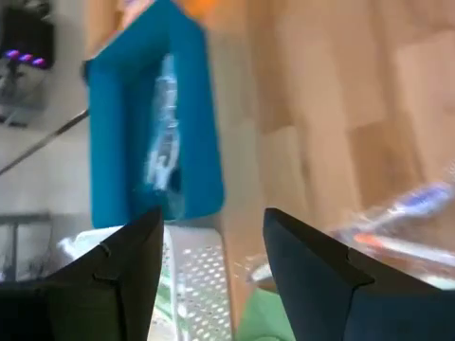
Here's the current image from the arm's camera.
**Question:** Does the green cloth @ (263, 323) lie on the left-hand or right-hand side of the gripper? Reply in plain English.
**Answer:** The green cloth @ (263, 323) is positioned to the gripper's right.

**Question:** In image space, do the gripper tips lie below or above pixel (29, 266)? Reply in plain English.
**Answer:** In the picture, the gripper tips are above pixel (29, 266).

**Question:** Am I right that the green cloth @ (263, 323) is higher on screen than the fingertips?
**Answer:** No.

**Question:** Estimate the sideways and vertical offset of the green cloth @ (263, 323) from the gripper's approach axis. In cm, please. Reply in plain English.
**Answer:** Aligning the claw with the green cloth @ (263, 323) in the gripper frame takes 6.1cm to the right and 17.4cm down.

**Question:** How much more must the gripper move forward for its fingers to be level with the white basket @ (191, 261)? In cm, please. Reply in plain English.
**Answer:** The forward offset of the white basket @ (191, 261) from the gripper's fingertips along the gripper's axis is 14.2cm.

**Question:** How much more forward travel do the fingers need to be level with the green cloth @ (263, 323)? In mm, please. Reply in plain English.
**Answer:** The fingertips would draw level with the green cloth @ (263, 323) after a forward move of 124mm.

